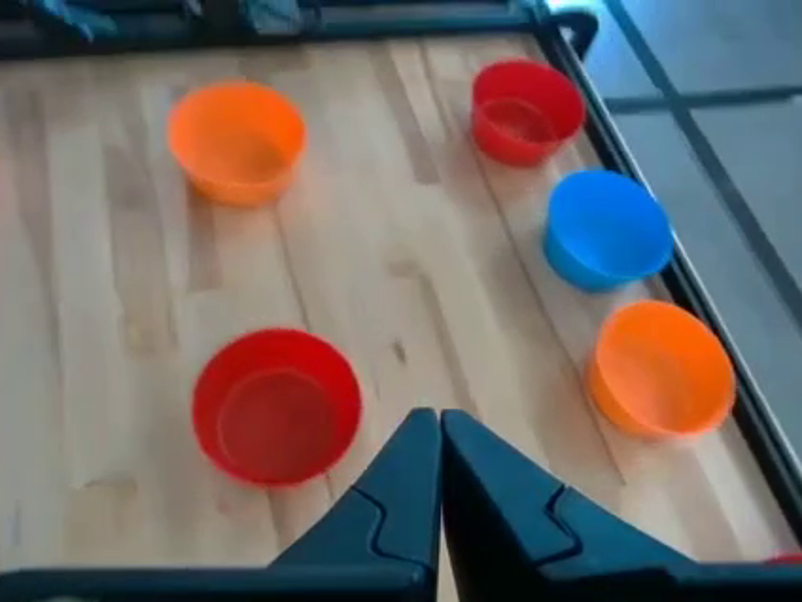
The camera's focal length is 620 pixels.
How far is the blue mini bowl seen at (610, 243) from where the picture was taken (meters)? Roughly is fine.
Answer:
0.60 m
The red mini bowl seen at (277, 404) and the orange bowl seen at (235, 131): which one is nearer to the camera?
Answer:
the red mini bowl
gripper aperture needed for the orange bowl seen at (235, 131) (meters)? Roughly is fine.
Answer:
0.12 m
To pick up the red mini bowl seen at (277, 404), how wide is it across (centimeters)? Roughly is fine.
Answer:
12 cm
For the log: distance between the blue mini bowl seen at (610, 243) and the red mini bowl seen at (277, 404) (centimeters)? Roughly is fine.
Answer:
35 cm
